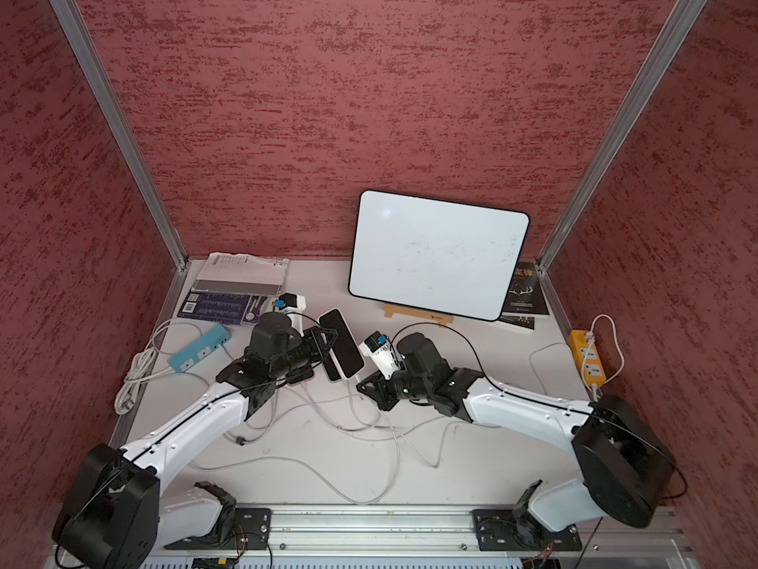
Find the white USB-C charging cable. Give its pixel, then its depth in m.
(394, 481), 0.799 m
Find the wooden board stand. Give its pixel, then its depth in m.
(443, 319), 1.032 m
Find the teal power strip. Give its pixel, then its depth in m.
(180, 362), 0.951 m
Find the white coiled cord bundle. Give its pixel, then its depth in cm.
(122, 402), 91.6 cm
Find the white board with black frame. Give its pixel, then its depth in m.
(462, 260), 0.969 m
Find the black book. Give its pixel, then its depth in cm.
(524, 303), 109.1 cm
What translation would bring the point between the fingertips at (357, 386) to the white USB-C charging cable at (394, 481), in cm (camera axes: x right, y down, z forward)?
7.5, 19.0, -4.1
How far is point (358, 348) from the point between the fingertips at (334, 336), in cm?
6.3
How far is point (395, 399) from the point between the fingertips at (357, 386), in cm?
10.3
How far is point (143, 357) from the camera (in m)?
1.01
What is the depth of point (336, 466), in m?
0.83
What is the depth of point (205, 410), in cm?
53.2
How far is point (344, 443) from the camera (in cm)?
87.5
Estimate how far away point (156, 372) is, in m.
0.96
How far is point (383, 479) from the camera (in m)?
0.81
